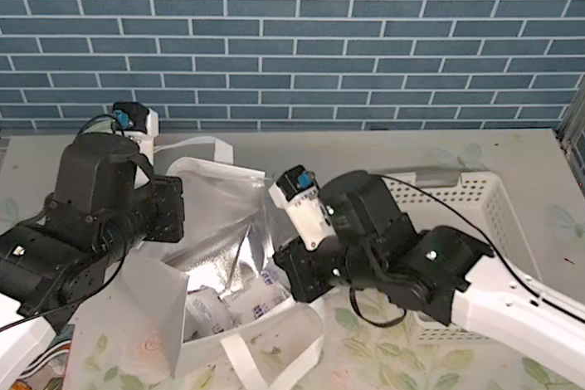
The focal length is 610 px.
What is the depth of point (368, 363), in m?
0.930
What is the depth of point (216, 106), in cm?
123.1
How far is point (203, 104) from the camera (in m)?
1.225
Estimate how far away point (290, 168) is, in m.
0.700
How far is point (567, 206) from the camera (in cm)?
112.9
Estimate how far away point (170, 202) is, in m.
0.631
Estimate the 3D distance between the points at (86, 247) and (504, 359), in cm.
69.4
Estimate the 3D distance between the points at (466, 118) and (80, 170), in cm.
95.8
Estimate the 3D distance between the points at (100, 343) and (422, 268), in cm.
57.8
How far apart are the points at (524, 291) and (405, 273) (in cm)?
10.2
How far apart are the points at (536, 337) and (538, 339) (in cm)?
0.3
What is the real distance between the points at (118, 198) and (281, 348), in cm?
49.7
